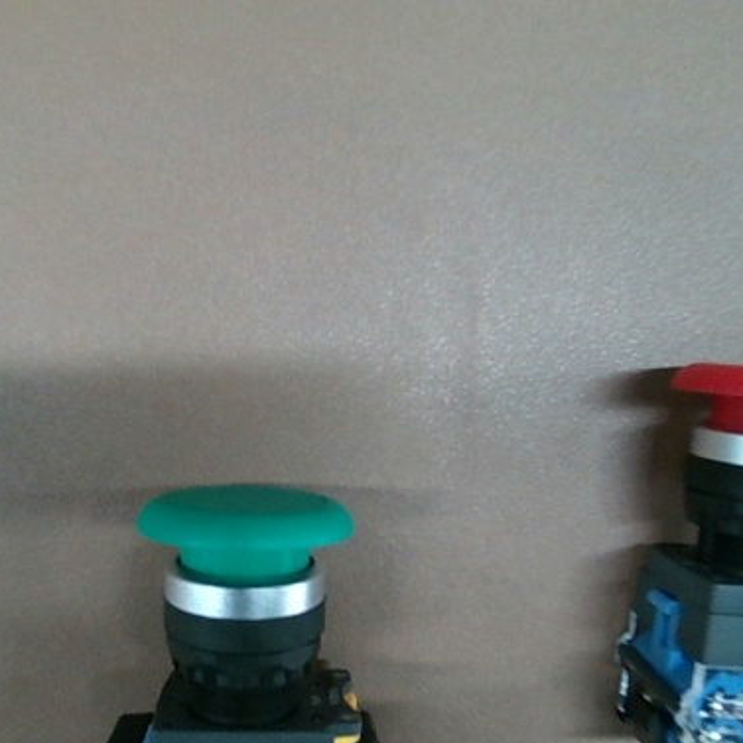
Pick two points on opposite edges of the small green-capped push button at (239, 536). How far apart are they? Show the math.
Actual span ≈ 3.5 cm
Endpoints: (146, 536), (347, 536)
Span in pixels = 347 - 146 = 201 px
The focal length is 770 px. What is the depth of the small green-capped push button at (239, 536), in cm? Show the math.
Distance from the camera = focal length · actual span / span in pixels = 770 · 3.5 / 201 = 13.4 cm
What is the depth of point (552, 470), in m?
0.16
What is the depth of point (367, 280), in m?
0.15
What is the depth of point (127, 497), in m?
0.16
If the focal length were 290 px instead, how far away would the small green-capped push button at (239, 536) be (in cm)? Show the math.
Distance from the camera = focal length · actual span / span in pixels = 290 · 3.5 / 201 = 5.0 cm
